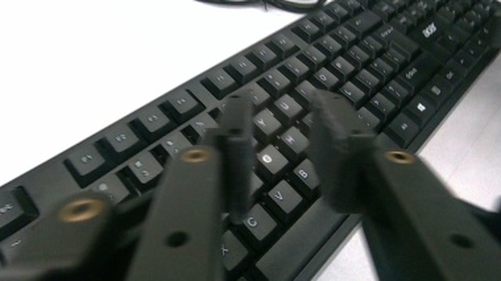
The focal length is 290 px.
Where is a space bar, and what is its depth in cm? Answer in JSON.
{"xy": [290, 253], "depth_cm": 13.3}
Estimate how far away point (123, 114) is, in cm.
17.9
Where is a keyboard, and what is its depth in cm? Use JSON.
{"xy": [389, 48], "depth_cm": 22.2}
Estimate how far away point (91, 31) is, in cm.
21.4
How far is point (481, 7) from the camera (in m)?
0.28
